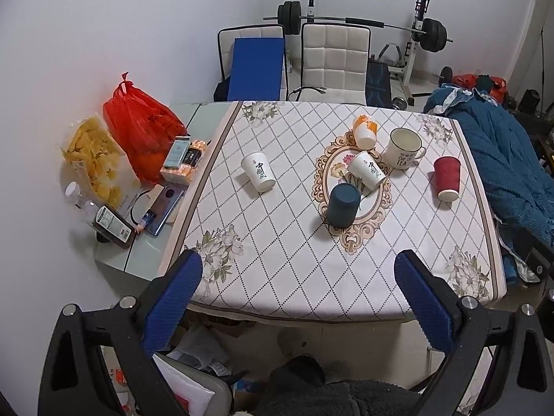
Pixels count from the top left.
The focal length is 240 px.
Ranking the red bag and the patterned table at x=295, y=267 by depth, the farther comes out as the red bag.
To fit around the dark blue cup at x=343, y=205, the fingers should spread 65 millimeters.
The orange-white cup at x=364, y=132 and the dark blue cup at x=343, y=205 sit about 273 millimeters from each other.
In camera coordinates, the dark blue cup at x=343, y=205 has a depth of 479 millimeters.
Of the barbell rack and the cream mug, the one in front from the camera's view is the cream mug.
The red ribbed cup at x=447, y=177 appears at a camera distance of 551 millimeters.
